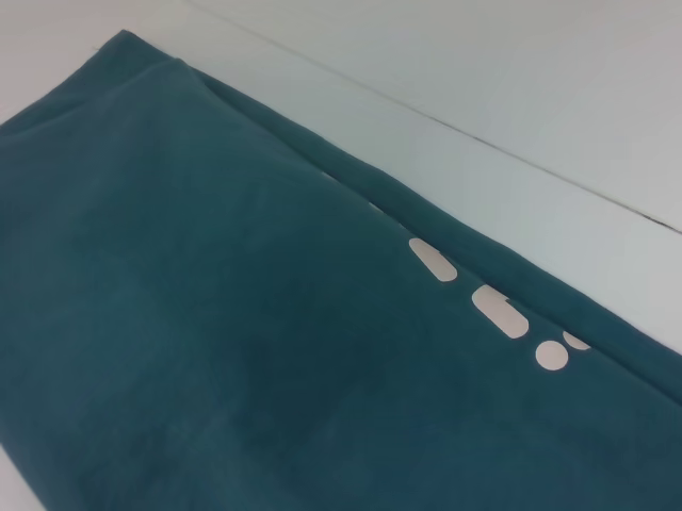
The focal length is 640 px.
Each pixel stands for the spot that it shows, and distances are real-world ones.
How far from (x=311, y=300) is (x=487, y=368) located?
9.4 centimetres

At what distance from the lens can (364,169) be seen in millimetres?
390

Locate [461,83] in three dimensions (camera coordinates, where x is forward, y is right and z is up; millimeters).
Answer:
(434, 77, 117)

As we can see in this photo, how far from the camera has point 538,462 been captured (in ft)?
0.928

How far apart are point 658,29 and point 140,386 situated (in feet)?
1.345

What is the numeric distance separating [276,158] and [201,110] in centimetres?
6.9

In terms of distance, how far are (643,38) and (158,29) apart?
35.1cm

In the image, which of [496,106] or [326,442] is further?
[496,106]

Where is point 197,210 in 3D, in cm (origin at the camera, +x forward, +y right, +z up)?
(37.7, -8.7, 2.7)

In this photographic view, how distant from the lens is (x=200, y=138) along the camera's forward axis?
0.412m

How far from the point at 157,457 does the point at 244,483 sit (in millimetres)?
44

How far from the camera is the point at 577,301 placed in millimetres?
328

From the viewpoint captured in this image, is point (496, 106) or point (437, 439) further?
point (496, 106)

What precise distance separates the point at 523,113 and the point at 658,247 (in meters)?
0.122

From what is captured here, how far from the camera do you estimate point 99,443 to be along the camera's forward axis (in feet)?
0.990

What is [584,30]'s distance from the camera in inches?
18.06

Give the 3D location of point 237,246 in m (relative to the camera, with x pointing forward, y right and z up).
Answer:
(0.359, -0.061, 0.006)

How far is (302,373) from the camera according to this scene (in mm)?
312

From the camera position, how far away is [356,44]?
46.7 centimetres

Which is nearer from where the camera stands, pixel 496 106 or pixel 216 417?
pixel 216 417

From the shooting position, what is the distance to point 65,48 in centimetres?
49.0
